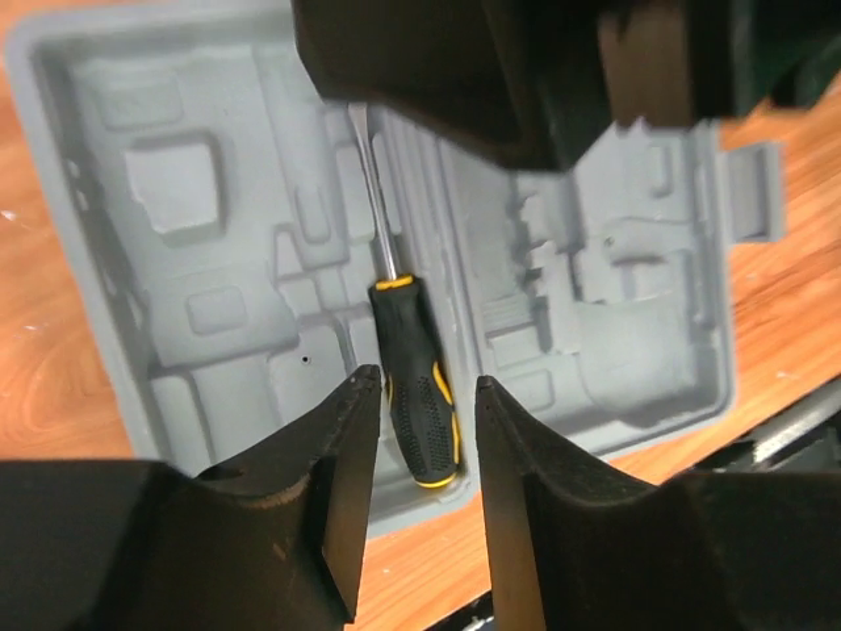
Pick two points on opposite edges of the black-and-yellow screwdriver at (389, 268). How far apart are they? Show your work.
Actual size ≈ 14.1 cm
Opposite edges: (358, 127), (439, 486)
Apparent size = √((439 − 358)² + (486 − 127)²) = 368 px
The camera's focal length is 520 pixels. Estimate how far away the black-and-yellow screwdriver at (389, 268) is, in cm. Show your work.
Depth = focal length × actual size ÷ apparent size = 520 × 14.1 ÷ 368 = 19.9 cm
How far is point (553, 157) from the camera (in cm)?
5.8
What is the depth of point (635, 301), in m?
0.232
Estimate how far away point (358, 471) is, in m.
0.108
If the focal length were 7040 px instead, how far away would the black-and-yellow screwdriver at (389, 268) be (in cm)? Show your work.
Depth = focal length × actual size ÷ apparent size = 7040 × 14.1 ÷ 368 = 269.7 cm
